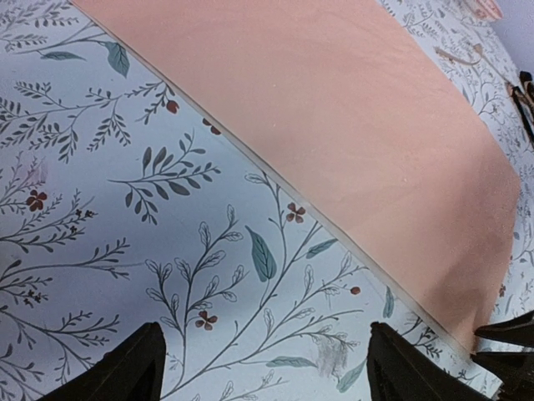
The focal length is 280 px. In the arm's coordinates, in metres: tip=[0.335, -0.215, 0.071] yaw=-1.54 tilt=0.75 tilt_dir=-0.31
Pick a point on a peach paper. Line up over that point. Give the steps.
Peach paper: pixel (319, 85)
Going straight down, the gripper lands at: (230, 313)
Gap right in the picture ~ 0.066 m
Gap up in the picture ~ 0.166 m
Picture right, in the arm's axes = (cos(yaw), sin(yaw)) = (cos(-1.54), sin(-1.54)) = (0.031, -1.000)
Picture up, in the arm's axes = (-sin(yaw), cos(yaw)) = (1.000, 0.031)
Move = gap right * picture right + gap up * picture up = 0.066 * (0.031, -1.000) + 0.166 * (1.000, 0.031) = (0.168, -0.061) m
Goal = tip + move = (0.335, -0.215) + (0.168, -0.061) = (0.503, -0.276) m
Length of the move = sqrt(0.168**2 + (-0.061)**2) = 0.179 m
Lined up before moving (within 0.02 m)? 0.179 >= 0.02, so no
